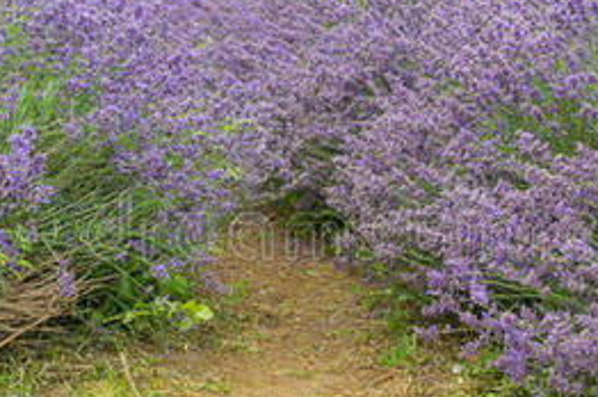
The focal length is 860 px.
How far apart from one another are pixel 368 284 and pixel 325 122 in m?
1.00

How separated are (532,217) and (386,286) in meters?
0.90

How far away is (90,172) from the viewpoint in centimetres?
305

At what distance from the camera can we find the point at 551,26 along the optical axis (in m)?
3.40

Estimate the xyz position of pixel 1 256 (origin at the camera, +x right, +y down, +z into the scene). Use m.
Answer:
(-0.77, 0.15, 2.29)

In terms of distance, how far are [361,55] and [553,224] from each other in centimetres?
183

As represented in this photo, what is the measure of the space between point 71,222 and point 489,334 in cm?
145

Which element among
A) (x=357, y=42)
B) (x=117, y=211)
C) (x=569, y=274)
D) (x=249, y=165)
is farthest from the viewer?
(x=357, y=42)

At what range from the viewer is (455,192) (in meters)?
2.99

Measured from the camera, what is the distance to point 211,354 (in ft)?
9.93

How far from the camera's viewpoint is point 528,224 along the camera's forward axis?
2.78 m

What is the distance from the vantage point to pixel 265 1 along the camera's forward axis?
18.8ft

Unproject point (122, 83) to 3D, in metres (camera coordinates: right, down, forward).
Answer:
(-0.65, -0.42, 3.23)

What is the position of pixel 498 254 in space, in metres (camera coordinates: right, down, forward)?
(0.62, 0.17, 2.63)

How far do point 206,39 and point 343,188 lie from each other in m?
1.33

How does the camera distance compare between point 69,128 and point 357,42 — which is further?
point 357,42

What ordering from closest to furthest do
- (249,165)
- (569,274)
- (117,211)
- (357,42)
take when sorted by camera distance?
1. (569,274)
2. (117,211)
3. (249,165)
4. (357,42)

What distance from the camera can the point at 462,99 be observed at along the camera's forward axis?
346 cm

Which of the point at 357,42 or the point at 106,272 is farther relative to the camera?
the point at 357,42

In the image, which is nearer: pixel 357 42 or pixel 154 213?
pixel 154 213

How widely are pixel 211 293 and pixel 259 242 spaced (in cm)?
85

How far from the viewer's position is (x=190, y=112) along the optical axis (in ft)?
10.9

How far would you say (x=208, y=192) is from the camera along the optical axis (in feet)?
10.3
